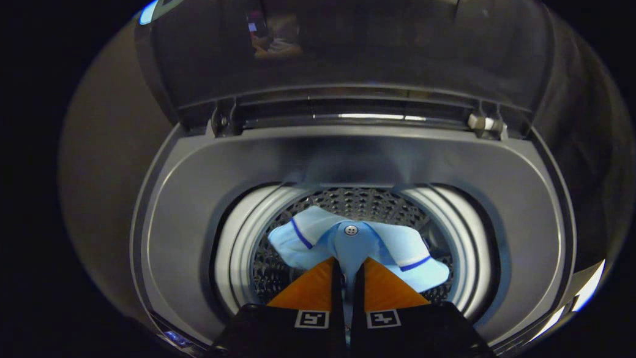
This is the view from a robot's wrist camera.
Q1. Note to self: check how much farther the grey top panel @ [199, 194] is from the camera than point [497, 126].
A1. about 5.7 centimeters

Q2. Is point [445, 133] at less than 26 centimeters from the camera?
A2. yep

Q3. Is point [439, 220] set back farther from the camera than point [228, 78]?
A3. yep

Q4. What's the distance to point [251, 227] from the camera position?
A4. about 19.8 centimeters

Q5. Which has more distance from the camera: point [448, 181] or point [463, 136]?
A5. point [448, 181]

Q6. What's the as-the-crow-flies distance from point [439, 220] to the grey top panel @ [199, 194]?
A6. about 23.9 centimeters

